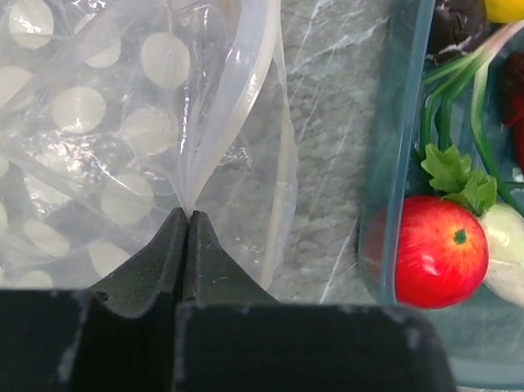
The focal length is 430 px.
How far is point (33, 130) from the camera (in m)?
0.275
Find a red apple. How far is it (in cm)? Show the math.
Location: (443, 250)
Edges: (435, 308), (450, 200)
Apparent span = √((450 - 435)² + (308 - 200)²) = 109 px
Physical span ≈ 7.4 cm
Distance from the camera = focal length × physical span / apparent span = 430 × 7.4 / 109 = 29.2 cm
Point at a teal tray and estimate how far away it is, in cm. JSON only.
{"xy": [501, 345], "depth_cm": 39.9}
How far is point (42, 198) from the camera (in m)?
0.279
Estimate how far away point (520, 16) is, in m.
0.316
